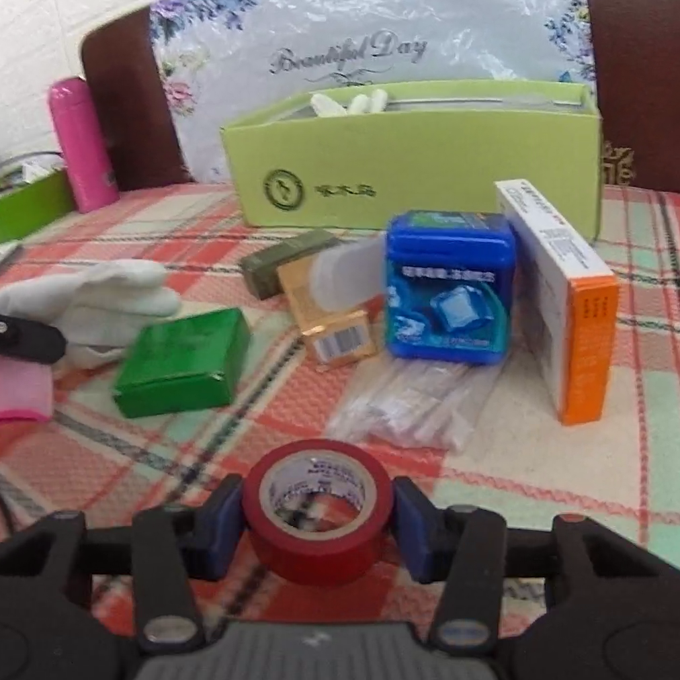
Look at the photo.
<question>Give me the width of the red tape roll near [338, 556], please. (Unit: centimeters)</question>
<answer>3.6 cm</answer>
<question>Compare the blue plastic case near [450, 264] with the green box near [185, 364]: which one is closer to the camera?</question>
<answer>the blue plastic case</answer>
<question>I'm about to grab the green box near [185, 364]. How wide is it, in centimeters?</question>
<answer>6.5 cm</answer>
